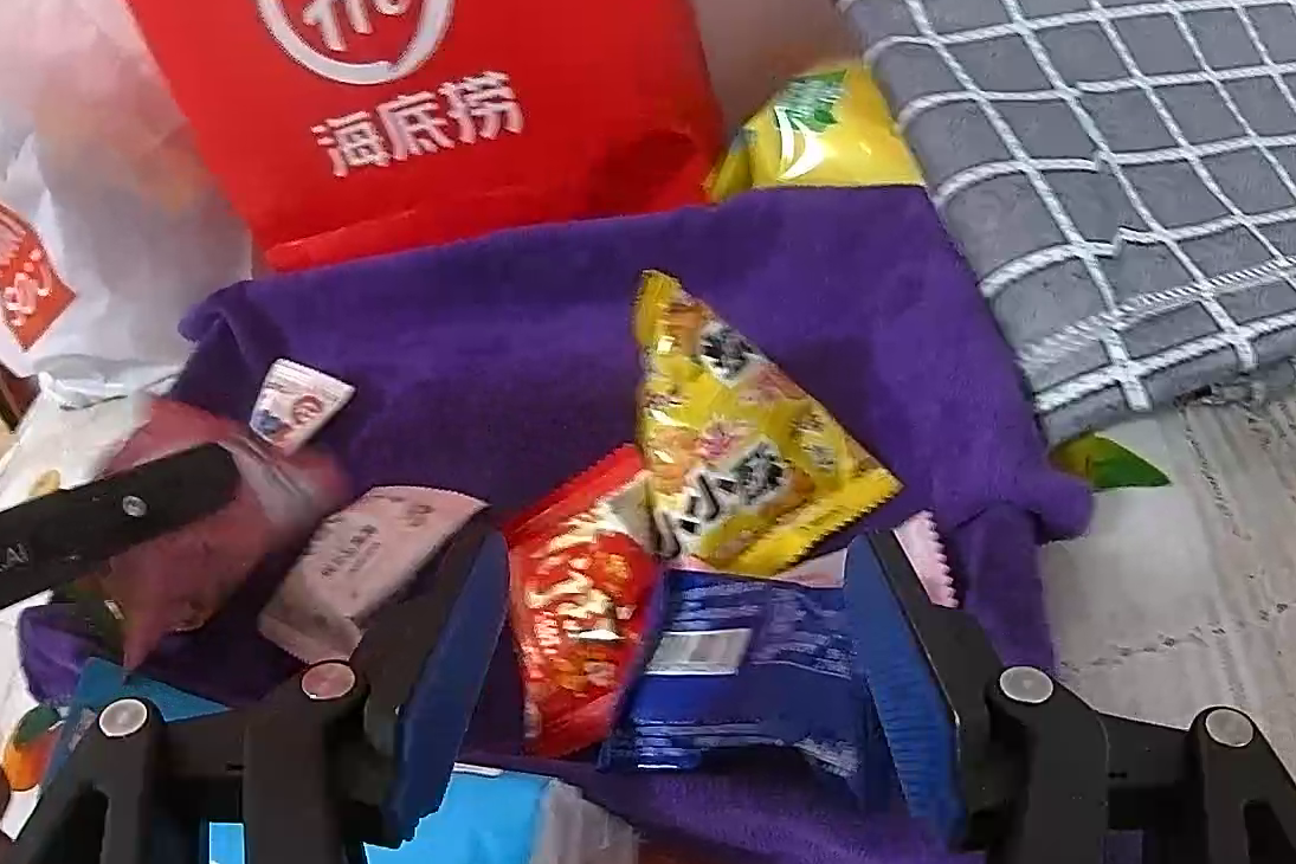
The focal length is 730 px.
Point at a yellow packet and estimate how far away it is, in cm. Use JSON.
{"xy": [752, 470], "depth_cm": 19.2}
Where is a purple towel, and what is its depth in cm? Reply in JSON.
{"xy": [488, 358], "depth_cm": 29.0}
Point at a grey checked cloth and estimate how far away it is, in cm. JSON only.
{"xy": [1198, 155], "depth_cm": 22.7}
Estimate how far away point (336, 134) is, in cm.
27.7
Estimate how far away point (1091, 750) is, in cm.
6.1
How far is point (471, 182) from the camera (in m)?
0.29
